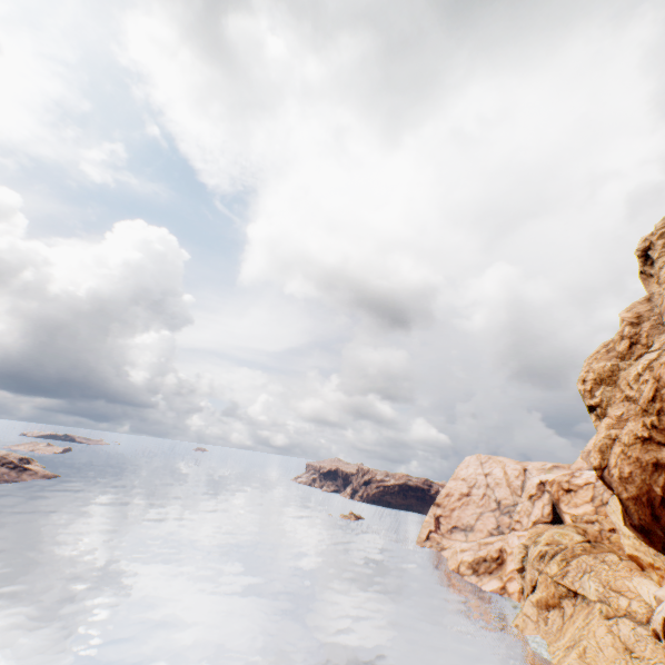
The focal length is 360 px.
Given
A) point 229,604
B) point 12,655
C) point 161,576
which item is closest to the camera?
point 12,655

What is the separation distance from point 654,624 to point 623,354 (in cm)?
5406

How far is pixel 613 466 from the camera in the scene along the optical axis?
48.1ft

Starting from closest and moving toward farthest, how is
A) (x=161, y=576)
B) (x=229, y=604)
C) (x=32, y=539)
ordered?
1. (x=229, y=604)
2. (x=161, y=576)
3. (x=32, y=539)

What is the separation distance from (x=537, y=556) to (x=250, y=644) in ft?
167

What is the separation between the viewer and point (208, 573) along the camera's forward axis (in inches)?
2434

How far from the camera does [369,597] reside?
204 feet

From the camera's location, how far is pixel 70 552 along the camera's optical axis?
61477 millimetres

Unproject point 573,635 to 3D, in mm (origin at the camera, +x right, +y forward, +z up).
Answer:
(33678, 51404, -42590)

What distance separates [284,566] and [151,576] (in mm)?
24693

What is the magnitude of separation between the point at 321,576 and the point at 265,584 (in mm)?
12510

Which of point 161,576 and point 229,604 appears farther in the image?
point 161,576

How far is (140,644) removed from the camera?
39.8 metres

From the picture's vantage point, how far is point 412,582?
72.9 meters

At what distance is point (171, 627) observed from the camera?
1730 inches

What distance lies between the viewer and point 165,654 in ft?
127

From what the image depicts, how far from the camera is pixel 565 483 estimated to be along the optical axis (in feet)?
265

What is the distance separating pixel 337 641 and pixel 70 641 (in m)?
31.1

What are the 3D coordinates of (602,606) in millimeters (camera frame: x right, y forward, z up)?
(38214, 52122, -39006)

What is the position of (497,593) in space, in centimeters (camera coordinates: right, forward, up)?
(3343, 7404, -5316)

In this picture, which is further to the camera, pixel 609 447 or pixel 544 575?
pixel 544 575

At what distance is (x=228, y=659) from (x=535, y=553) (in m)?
54.3
